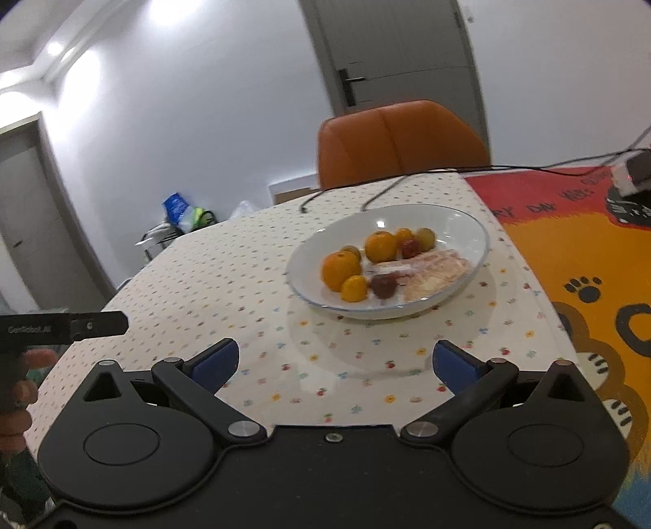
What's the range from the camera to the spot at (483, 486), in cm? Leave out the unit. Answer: 3.6
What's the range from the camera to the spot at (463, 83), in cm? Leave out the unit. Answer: 141.6
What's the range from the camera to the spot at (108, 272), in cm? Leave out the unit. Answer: 237.2
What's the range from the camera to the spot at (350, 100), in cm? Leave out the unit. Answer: 156.9
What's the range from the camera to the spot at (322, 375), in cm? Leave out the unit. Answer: 23.3
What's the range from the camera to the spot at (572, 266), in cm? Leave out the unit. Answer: 24.9
